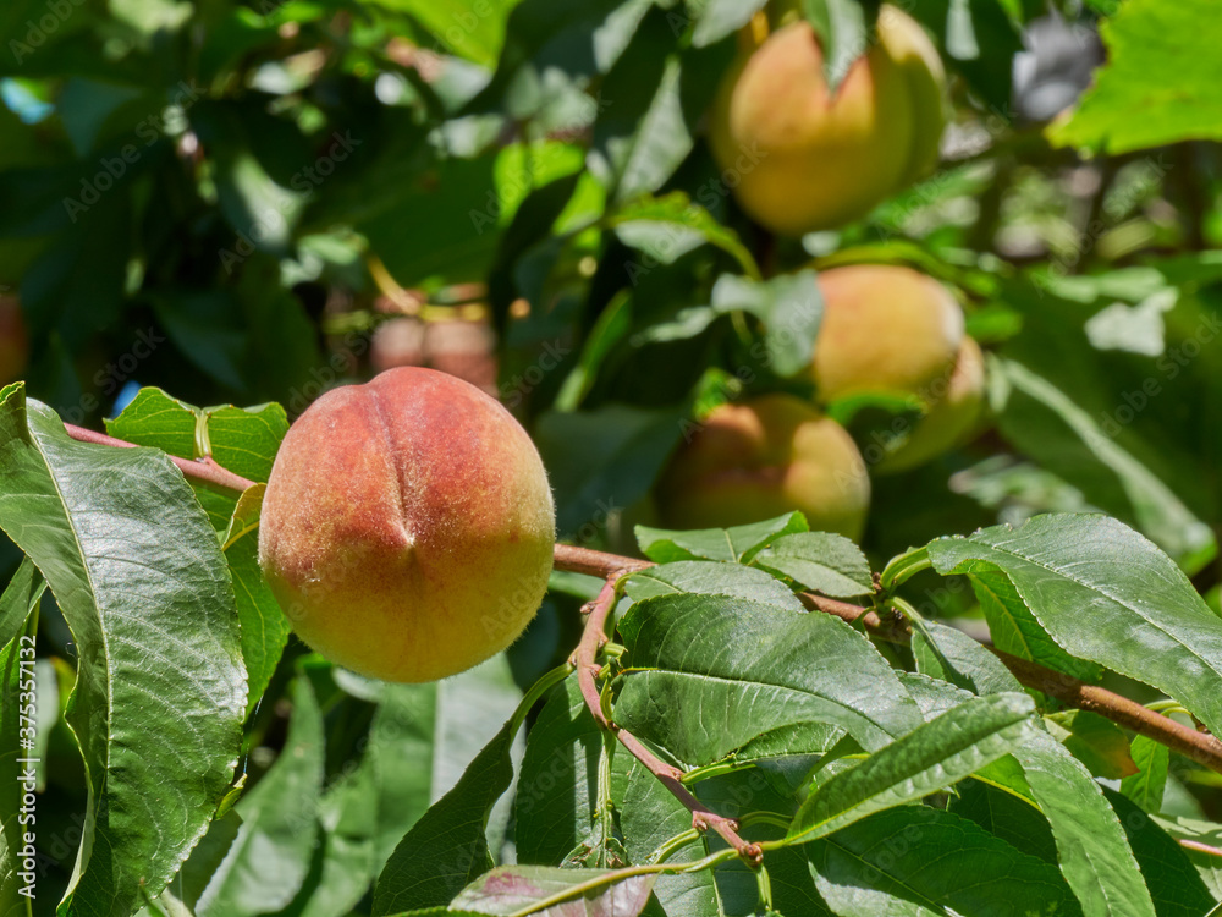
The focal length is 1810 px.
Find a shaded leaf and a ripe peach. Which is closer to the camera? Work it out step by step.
Shaded leaf: pixel (749, 675), depth ≈ 37.8 cm
Ripe peach: pixel (408, 526), depth ≈ 41.7 cm
Comparison: 37.8 < 41.7
Closer: shaded leaf
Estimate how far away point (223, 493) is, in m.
0.455
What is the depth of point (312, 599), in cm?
41.9
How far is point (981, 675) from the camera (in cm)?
42.1
